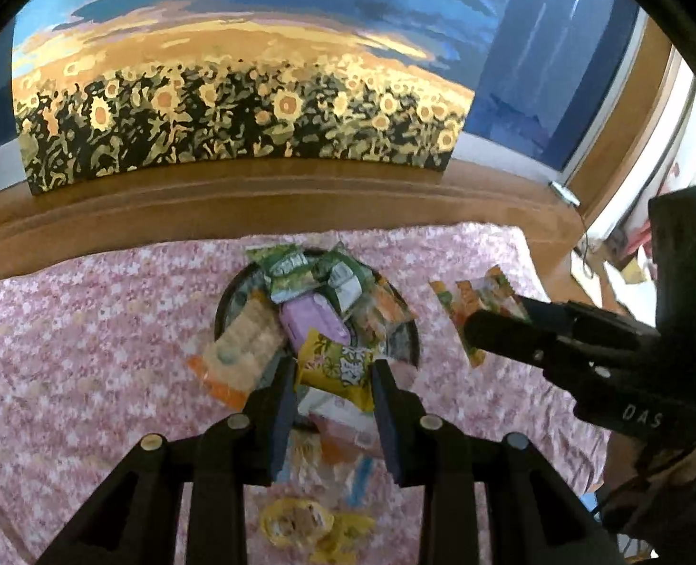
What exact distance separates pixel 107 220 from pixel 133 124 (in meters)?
0.089

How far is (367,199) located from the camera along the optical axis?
29.4cm

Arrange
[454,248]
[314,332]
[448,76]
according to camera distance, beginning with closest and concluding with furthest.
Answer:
1. [314,332]
2. [448,76]
3. [454,248]

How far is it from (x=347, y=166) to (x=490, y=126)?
0.288 m

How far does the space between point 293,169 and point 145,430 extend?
0.852ft

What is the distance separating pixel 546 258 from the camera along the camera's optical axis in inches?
20.46

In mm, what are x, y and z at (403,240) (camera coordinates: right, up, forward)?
(65, 49, 332)

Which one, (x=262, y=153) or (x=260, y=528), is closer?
(x=260, y=528)

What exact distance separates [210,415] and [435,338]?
0.217 metres

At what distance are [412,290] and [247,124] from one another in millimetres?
238

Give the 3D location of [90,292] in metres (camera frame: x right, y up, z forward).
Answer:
(-0.232, -0.007, 0.186)

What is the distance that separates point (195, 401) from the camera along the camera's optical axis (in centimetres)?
18.0

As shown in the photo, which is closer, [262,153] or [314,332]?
[314,332]

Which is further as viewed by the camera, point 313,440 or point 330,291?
point 330,291

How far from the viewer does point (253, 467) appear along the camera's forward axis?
63 millimetres

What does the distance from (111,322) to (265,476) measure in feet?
0.719

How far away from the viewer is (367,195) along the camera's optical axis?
0.290m

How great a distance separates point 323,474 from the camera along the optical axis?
0.166 m

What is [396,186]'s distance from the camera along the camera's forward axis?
0.991 ft

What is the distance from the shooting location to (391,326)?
0.250 meters

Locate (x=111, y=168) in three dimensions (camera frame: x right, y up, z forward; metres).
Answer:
(-0.217, 0.109, 0.187)

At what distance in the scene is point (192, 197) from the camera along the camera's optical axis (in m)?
0.215

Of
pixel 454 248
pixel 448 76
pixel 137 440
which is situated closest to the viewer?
pixel 137 440
